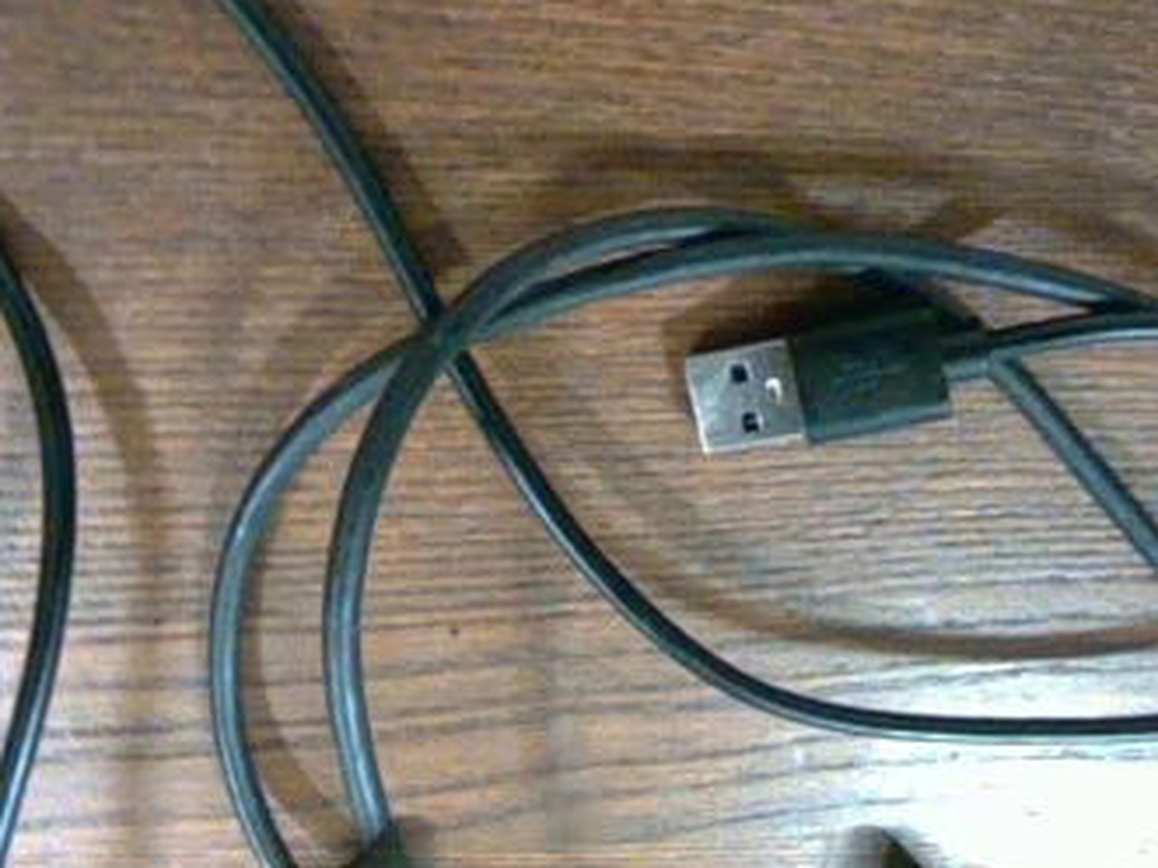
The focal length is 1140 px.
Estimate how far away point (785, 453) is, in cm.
14.4
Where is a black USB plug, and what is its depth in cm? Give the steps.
Location: (823, 386)
Opposite edges: (698, 413), (947, 357)
Size in pixels = √((947 - 698)² + (413 - 357)²) = 255 px
Real size ≈ 3.0 cm
Depth = focal length × real size / size in pixels = 1140 × 3.0 / 255 = 13.4 cm
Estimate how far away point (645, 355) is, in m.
0.138
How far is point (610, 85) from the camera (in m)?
0.127
